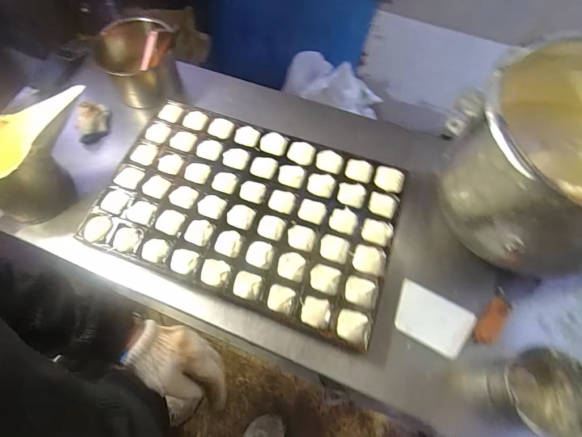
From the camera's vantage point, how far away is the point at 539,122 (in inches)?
26.76

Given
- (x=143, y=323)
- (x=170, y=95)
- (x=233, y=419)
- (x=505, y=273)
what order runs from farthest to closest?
(x=233, y=419), (x=170, y=95), (x=505, y=273), (x=143, y=323)

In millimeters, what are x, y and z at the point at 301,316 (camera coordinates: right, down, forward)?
(16, 172, 618)

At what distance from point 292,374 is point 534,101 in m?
1.064

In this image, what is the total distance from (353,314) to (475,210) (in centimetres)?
27.3

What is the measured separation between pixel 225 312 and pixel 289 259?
6.11 inches

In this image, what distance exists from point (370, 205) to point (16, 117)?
2.301ft

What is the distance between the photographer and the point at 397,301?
0.678m

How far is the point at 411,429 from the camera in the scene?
4.101ft

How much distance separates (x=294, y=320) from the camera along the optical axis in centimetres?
61.2

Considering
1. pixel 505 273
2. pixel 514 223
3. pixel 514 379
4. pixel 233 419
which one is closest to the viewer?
pixel 514 223

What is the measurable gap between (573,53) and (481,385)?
551 mm

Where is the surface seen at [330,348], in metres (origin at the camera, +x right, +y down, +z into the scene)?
(0.067, 0.227, 0.625)

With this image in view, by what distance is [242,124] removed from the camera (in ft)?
2.579

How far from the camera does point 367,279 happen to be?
0.657 m

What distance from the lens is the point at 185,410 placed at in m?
1.159

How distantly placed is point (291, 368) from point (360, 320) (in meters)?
0.763

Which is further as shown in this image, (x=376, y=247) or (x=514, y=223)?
(x=376, y=247)

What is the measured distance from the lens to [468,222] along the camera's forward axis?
2.158 ft

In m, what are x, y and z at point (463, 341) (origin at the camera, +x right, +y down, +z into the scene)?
(0.298, 0.215, 0.650)

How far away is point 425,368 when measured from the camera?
630 millimetres

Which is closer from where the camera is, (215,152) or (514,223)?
(514,223)

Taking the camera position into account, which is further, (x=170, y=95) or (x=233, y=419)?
(x=233, y=419)
